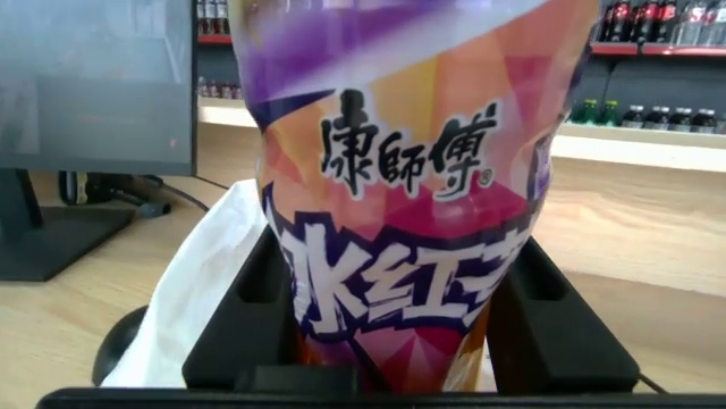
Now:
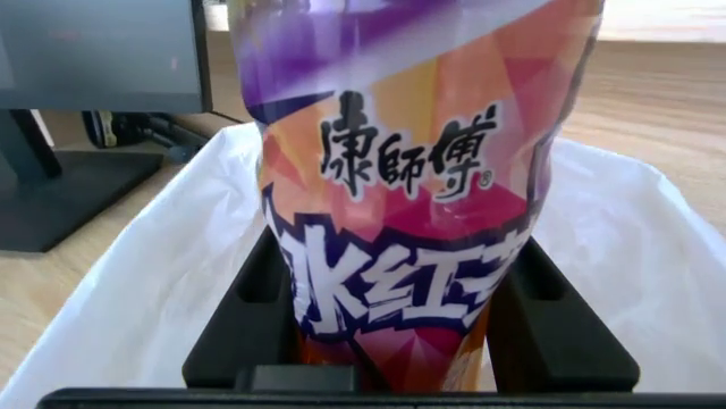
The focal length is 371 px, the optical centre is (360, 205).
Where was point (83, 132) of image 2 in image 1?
[56, 191]
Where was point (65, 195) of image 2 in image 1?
[53, 240]
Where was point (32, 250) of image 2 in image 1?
[33, 279]
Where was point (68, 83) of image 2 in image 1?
[83, 152]
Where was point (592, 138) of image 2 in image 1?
hidden
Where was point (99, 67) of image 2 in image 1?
[112, 141]
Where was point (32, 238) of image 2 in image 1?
[32, 269]
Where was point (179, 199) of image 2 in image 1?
[218, 214]
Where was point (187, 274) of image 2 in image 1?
[216, 257]
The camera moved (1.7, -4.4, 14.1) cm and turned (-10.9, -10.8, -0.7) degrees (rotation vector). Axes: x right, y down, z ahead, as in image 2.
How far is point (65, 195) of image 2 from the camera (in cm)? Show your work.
Match in image 1: (53, 240)
Lens distortion: small
Without the rotation = (53, 240) rotated by (10.9, 10.8, 0.7) degrees = (156, 166)
Parallax in x = 156 - 65 = 91 px
Pixels from centre = 156 - 360 = -204 px
Depth = (focal length * move right - pixels from centre * move ahead) / parallax = (371 * 1.7 - (-204) * 14.1) / 91 = (630.7 - (-2876.4)) / 91 = 3507.1 / 91 = 38.5 cm
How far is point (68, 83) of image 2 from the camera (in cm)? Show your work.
Match in image 1: (83, 152)
Lens distortion: small
Without the rotation = (83, 152) rotated by (10.9, 10.8, 0.7) degrees = (171, 84)
Parallax in x = 171 - 68 = 103 px
Pixels from centre = 171 - 360 = -189 px
Depth = (focal length * move right - pixels from centre * move ahead) / parallax = (371 * 1.7 - (-189) * 14.1) / 103 = (630.7 - (-2664.9)) / 103 = 3295.6 / 103 = 32.0 cm
